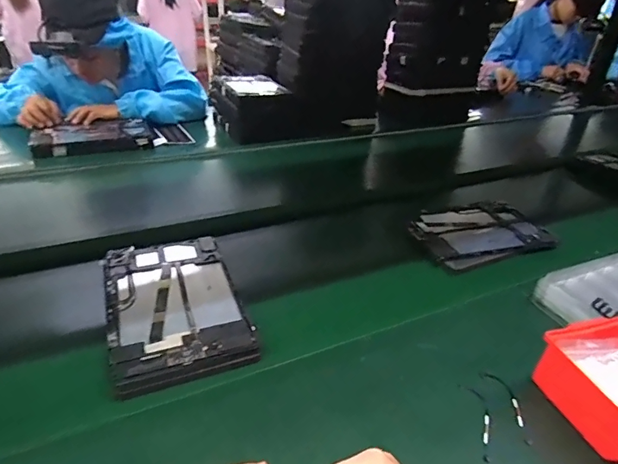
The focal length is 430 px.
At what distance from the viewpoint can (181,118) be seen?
1148 millimetres

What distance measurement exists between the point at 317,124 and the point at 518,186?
57.1 centimetres

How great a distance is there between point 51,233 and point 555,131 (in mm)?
1596

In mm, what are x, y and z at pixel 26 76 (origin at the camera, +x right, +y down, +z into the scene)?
(-755, -415, 1143)

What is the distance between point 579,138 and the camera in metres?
1.51

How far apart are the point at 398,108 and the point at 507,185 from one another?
0.43 m

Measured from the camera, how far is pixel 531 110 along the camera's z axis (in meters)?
1.59

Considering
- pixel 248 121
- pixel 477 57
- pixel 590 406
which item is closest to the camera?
pixel 590 406

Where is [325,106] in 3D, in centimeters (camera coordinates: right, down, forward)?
(4.6, -34.7, 118.2)

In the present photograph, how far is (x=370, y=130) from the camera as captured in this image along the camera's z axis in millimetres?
1267

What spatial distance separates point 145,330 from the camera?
1.595 feet

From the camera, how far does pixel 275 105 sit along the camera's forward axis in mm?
1120

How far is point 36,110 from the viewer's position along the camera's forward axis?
1004 millimetres

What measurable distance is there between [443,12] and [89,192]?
1010 mm

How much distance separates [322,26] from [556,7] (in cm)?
121.2

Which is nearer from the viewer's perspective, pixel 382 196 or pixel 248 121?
pixel 248 121

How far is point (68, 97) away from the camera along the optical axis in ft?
3.85

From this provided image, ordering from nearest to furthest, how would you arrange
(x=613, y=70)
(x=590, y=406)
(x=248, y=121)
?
(x=590, y=406)
(x=248, y=121)
(x=613, y=70)

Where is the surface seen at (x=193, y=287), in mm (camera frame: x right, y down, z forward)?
(-151, 72, 558)

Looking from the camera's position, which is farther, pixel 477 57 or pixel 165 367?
pixel 477 57

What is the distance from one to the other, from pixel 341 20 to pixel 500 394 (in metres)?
0.96

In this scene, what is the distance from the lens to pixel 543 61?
1844mm

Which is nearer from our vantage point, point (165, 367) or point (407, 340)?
point (165, 367)
